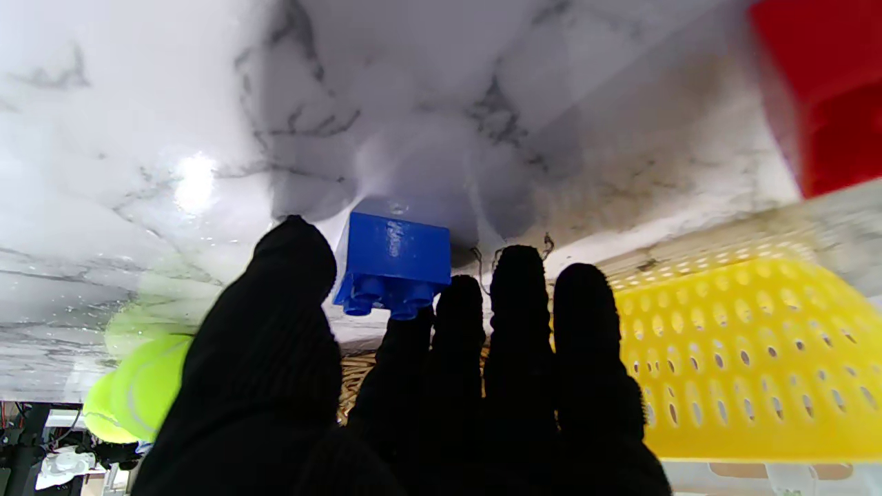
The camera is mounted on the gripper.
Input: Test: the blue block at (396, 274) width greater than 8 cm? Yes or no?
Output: no
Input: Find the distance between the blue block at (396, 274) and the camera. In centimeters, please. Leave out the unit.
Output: 10.7
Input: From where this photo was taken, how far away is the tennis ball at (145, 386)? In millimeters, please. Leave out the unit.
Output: 206
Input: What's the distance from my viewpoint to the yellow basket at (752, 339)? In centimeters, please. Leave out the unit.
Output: 12.1
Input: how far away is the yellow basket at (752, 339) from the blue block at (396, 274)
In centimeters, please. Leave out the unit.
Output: 11.7
